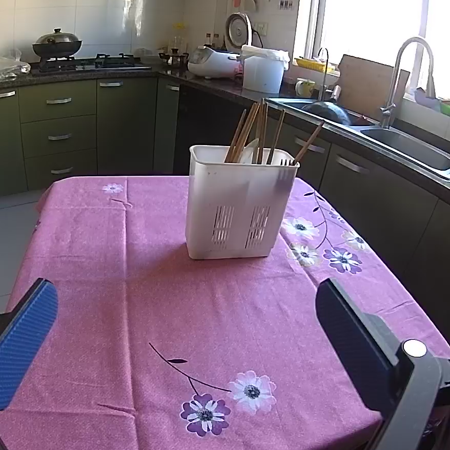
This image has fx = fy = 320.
[request] Should a planner that only sees the left half of the picture be able to grasp the wok?
[reply] yes
[request] Should a rope on the wok be pulled rightwards to centre it in the frame?
[reply] yes
